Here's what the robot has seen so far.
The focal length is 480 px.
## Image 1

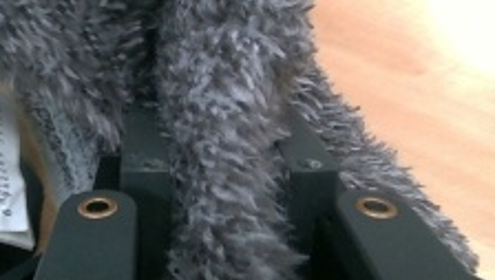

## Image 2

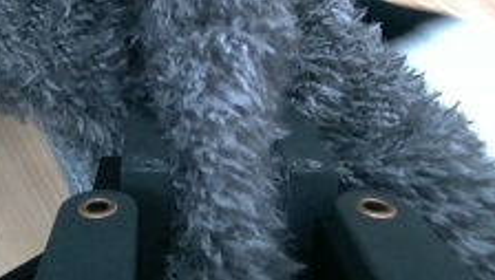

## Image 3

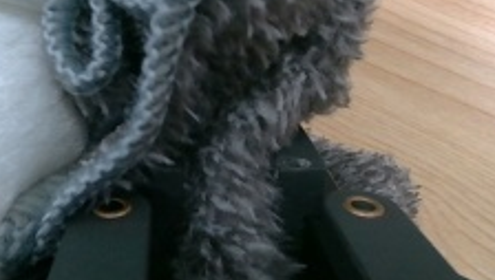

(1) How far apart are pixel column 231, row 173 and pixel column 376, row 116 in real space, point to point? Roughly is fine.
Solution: 12 cm
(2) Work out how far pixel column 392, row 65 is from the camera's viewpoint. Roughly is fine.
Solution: 20 cm
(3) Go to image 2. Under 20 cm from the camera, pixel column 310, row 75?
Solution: Yes
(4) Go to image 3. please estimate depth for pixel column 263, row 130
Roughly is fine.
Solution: 8 cm
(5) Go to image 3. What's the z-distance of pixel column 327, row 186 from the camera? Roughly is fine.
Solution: 8 cm
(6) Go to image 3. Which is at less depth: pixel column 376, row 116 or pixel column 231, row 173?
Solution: Pixel column 231, row 173
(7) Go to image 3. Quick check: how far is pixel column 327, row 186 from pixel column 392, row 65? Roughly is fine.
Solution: 13 cm
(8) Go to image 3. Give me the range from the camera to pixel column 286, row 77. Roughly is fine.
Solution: 8 cm
